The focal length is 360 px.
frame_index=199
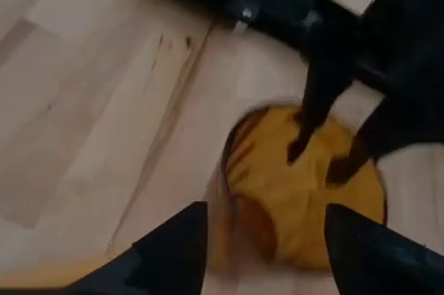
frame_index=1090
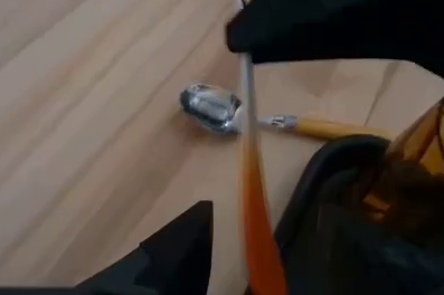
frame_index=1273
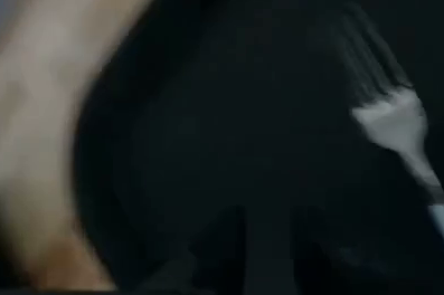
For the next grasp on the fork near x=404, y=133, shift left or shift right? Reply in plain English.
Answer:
I'd say right.
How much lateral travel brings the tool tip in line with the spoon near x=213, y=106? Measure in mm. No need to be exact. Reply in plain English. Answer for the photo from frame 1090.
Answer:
Close to 29 mm left.
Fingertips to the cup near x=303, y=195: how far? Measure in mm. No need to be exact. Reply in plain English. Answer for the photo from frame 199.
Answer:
The cup near x=303, y=195 is 121 mm away.
